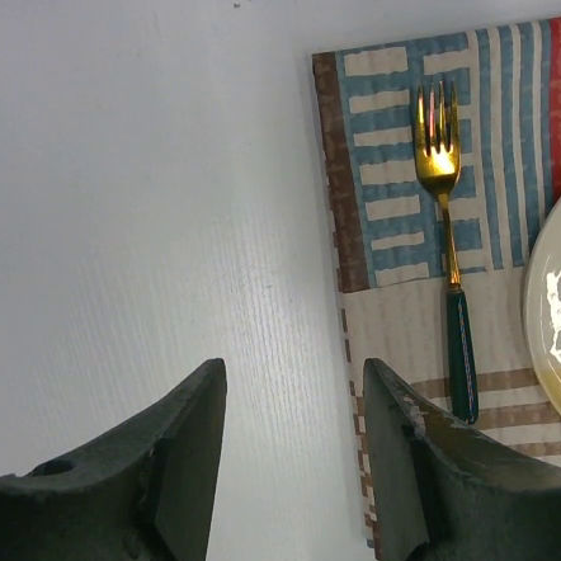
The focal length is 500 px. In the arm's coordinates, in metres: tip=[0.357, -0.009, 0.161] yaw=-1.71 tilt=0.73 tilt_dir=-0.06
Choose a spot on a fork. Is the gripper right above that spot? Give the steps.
Fork: at (437, 140)
Going straight down, the gripper lands at: (312, 298)
Offset right in the picture: about 0.068 m
Offset up in the picture: about 0.087 m
Picture right, in the arm's axes = (cos(yaw), sin(yaw)) = (cos(-1.71), sin(-1.71)) = (-0.139, -0.990)
Picture up, in the arm's axes = (-sin(yaw), cos(yaw)) = (0.990, -0.139)
Move = offset right * picture right + offset up * picture up = 0.068 * (-0.139, -0.990) + 0.087 * (0.990, -0.139) = (0.077, -0.079) m
New position = tip + move = (0.357, -0.009) + (0.077, -0.079) = (0.434, -0.088) m
Distance to move = sqrt(0.077^2 + (-0.079)^2) = 0.110 m
Lined up (within 0.02 m)? 0.110 >= 0.02, so no
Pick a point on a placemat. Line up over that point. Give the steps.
Placemat: at (550, 89)
Going straight down, the gripper lands at: (312, 298)
Offset right in the picture: about 0.126 m
Offset up in the picture: about 0.112 m
Picture right, in the arm's axes = (cos(yaw), sin(yaw)) = (cos(-1.71), sin(-1.71)) = (-0.139, -0.990)
Picture up, in the arm's axes = (-sin(yaw), cos(yaw)) = (0.990, -0.139)
Move = offset right * picture right + offset up * picture up = 0.126 * (-0.139, -0.990) + 0.112 * (0.990, -0.139) = (0.093, -0.140) m
New position = tip + move = (0.357, -0.009) + (0.093, -0.140) = (0.450, -0.149) m
Distance to move = sqrt(0.093^2 + (-0.140)^2) = 0.168 m
Lined up before moving (within 0.02 m)? 0.168 >= 0.02, so no
